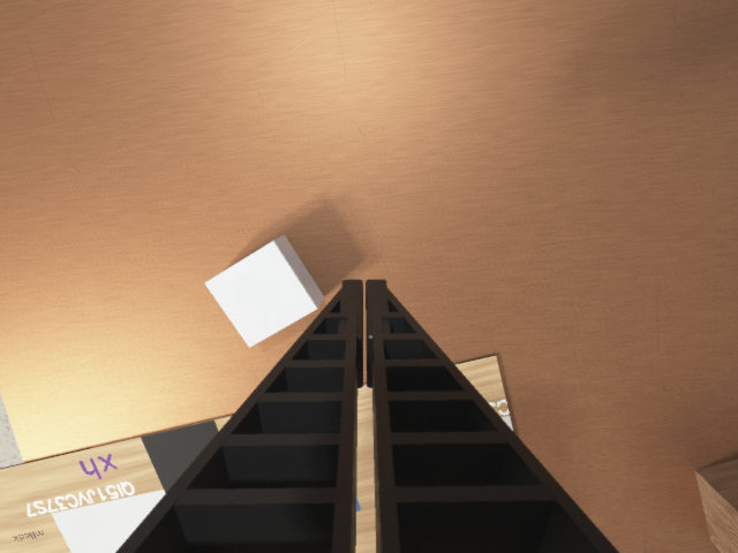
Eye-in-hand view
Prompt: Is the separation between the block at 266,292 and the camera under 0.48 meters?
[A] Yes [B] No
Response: A

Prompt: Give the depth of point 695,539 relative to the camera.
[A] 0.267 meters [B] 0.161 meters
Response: A

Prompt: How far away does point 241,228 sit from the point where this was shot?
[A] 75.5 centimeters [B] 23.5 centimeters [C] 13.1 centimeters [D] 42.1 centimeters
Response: B

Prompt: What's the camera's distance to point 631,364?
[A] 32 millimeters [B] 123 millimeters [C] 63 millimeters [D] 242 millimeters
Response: D

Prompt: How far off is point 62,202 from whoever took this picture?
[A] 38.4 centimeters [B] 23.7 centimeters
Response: B

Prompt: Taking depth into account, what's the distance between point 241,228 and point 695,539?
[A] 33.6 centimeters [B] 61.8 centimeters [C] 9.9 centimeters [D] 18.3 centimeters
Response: A

